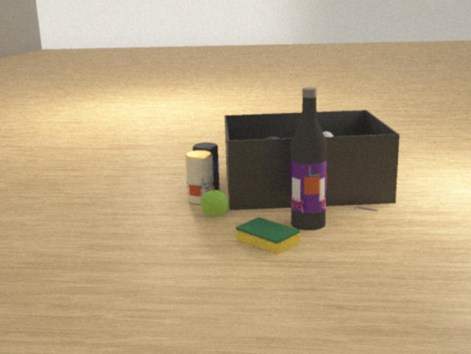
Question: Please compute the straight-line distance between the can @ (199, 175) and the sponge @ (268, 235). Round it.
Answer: About 1 ft.

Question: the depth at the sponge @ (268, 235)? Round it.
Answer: Around 4 ft.

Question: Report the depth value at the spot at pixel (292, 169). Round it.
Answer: Looks like 4 ft.

